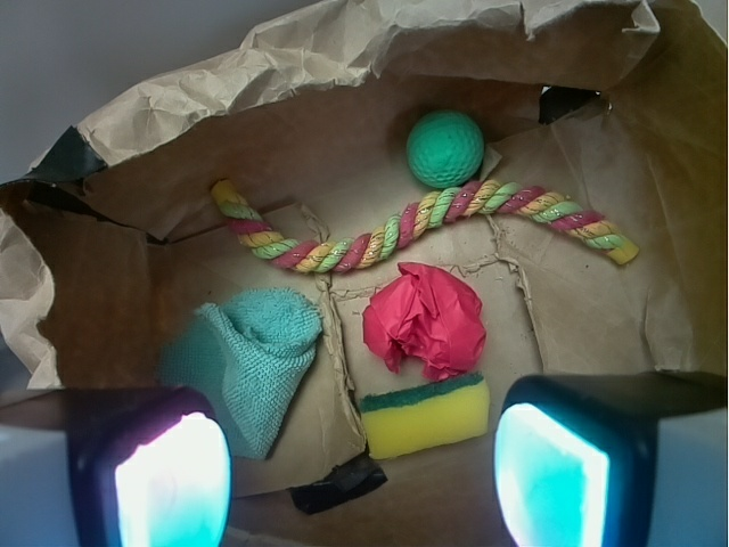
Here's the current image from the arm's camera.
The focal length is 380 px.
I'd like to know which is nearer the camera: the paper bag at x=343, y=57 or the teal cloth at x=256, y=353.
Pretty sure it's the paper bag.
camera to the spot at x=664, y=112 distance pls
Around 13.9 centimeters.
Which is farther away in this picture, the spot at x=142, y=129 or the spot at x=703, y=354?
The spot at x=703, y=354 is the farther one.
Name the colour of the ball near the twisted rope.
The ball is green.
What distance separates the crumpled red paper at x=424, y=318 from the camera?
About 16.9 centimeters.
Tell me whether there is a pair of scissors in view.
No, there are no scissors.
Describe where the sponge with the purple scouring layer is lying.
The sponge's scouring layer is dark green, not purple, and it lies just below the crumpled red paper.
